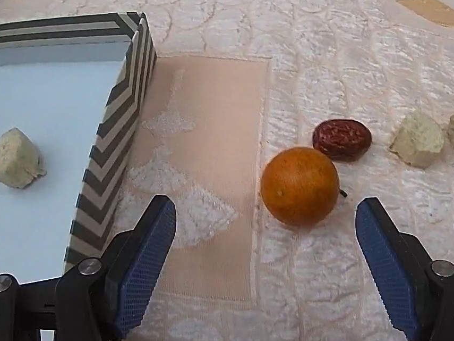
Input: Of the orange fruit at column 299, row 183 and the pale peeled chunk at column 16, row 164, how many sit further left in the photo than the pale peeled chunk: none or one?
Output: none
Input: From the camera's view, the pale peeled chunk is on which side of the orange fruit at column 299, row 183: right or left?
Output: left
